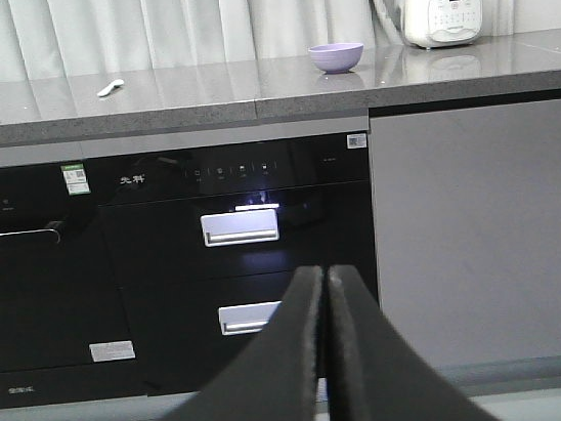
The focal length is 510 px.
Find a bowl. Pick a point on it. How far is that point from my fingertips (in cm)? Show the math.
Where the fingertips would meet: pixel (327, 304), depth ≈ 12.0 cm
Bowl: pixel (333, 58), depth ≈ 119.1 cm
Forward = object depth − fingertip depth = 119.1 − 12.0 = 107.1 cm
Right of the fingertips ≈ 1.3 cm
Down from the fingertips ≈ -30.3 cm
Straight-line distance = √(forward² + right² + down²) = √(107.1² + 1.3² + (-30.3)²) = 111.3 cm
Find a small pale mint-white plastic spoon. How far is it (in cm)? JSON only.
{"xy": [119, 82], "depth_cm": 134.5}
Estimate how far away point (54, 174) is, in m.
1.080
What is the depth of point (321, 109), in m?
1.034
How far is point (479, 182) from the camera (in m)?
1.113
